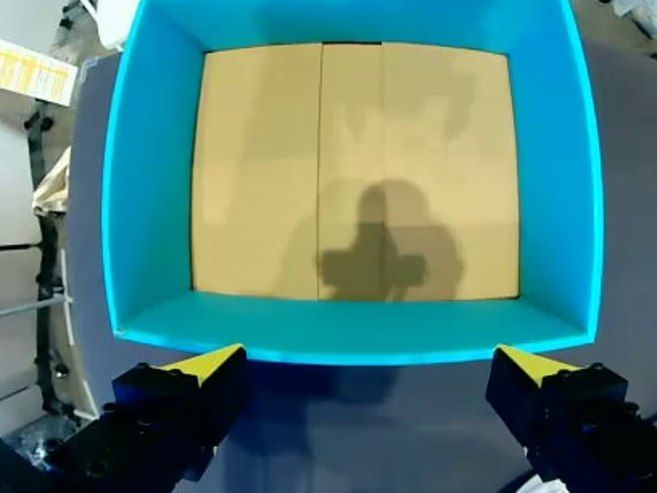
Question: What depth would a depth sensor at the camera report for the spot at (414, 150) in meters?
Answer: About 0.33 m.

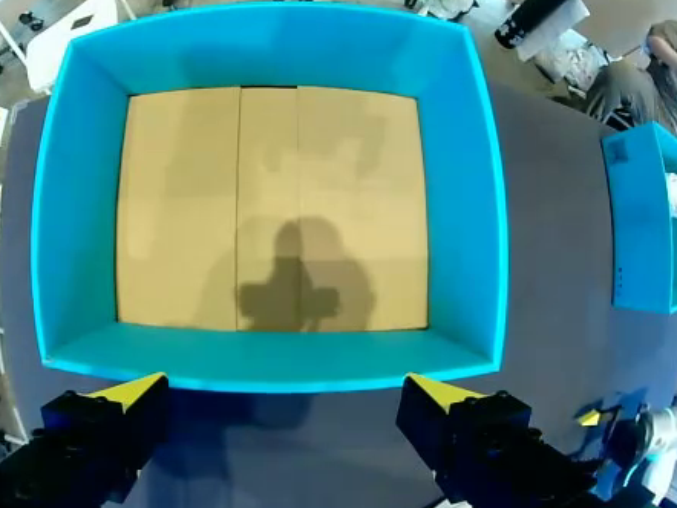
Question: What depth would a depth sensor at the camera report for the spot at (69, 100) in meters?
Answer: About 0.19 m.

